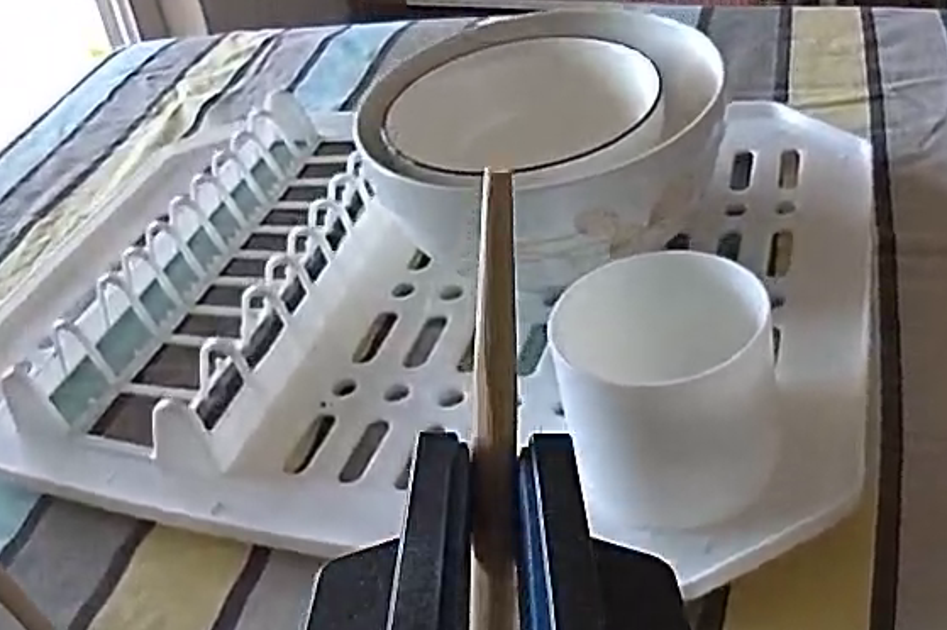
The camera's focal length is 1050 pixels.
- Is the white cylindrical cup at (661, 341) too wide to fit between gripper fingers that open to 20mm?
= Yep.
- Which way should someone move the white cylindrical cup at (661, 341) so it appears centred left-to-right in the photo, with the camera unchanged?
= left
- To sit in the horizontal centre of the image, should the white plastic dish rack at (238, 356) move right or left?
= right
